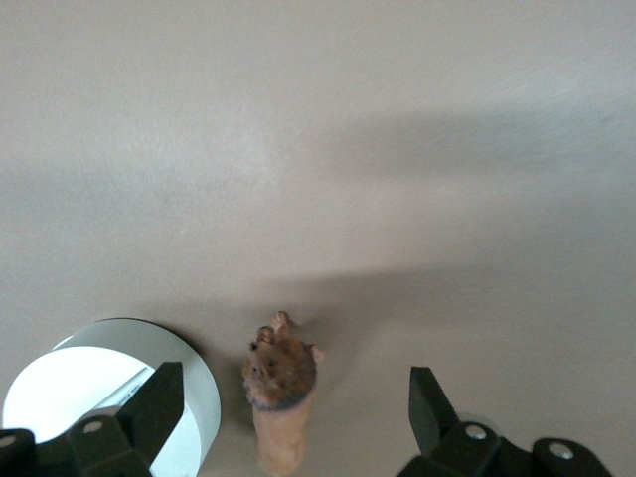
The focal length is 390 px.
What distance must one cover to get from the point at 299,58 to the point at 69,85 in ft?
0.419

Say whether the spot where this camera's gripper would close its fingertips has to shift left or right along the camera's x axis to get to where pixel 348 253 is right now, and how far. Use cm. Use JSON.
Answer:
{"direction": "right", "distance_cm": 2.6}

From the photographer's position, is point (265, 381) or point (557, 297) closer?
point (265, 381)

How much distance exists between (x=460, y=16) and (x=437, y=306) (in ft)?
0.509

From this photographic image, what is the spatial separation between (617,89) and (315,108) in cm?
15.5

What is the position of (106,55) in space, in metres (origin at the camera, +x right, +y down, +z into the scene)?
(-0.115, -0.101, 0.204)

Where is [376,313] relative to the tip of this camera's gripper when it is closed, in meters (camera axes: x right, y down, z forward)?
(0.043, -0.020, 0.065)

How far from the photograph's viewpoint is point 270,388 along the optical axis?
16.1 cm

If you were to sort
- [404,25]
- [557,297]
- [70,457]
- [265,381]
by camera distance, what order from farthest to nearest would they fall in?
[557,297], [404,25], [265,381], [70,457]

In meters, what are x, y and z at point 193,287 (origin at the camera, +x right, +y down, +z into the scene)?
(-0.077, 0.027, 0.231)

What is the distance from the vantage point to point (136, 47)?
0.666 feet

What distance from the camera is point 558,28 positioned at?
0.191 meters

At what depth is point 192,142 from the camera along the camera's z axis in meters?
0.212

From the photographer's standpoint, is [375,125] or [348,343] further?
[348,343]

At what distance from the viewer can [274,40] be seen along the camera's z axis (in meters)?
0.199

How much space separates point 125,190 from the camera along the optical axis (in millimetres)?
220

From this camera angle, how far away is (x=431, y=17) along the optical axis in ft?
0.631

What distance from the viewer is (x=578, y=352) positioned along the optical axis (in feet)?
0.748

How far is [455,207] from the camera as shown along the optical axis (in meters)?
0.213

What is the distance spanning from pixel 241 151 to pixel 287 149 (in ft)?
0.083

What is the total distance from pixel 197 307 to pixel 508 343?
189 millimetres

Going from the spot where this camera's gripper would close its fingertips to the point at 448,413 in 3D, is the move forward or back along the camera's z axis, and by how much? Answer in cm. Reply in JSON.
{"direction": "back", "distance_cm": 4.8}

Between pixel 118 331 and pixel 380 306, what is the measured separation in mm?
154

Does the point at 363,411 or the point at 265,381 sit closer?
the point at 265,381

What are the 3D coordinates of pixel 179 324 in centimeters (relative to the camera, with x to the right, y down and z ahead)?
(-8.8, 5.1, 23.8)

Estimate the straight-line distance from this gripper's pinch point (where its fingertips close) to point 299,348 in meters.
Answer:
0.020

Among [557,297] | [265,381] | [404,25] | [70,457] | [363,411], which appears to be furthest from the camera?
[363,411]
